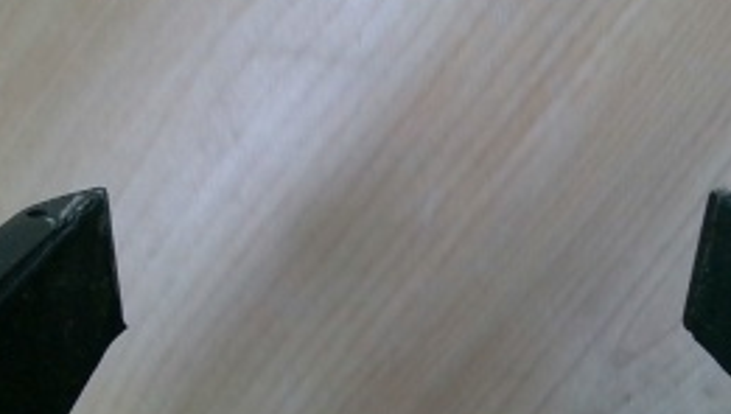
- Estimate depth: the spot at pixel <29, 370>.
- About 2.7 inches
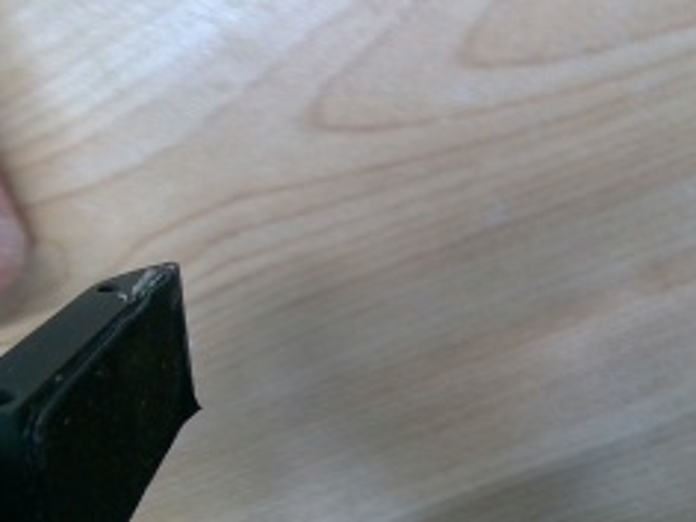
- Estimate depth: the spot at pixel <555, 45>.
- About 4.2 inches
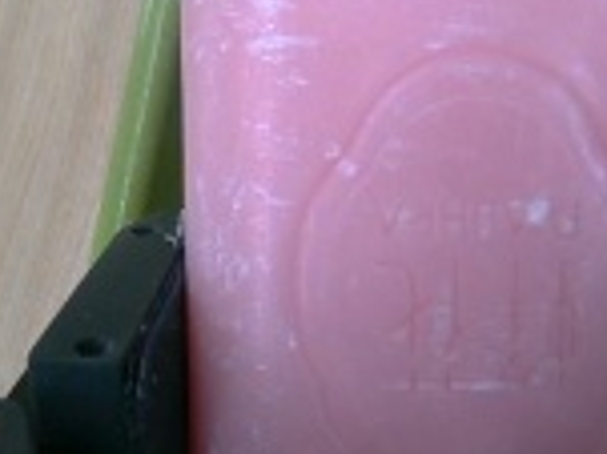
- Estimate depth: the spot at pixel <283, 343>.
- About 2.6 inches
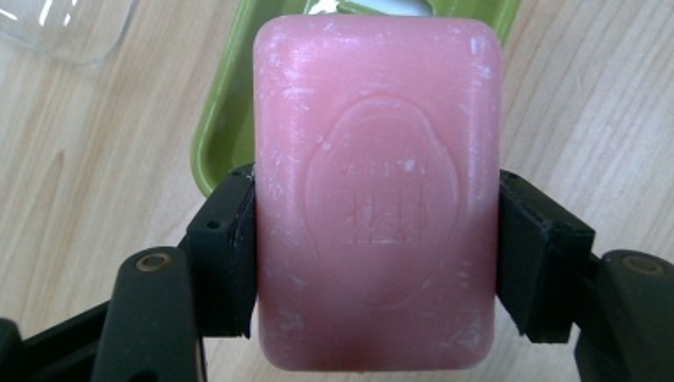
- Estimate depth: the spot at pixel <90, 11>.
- About 6.7 inches
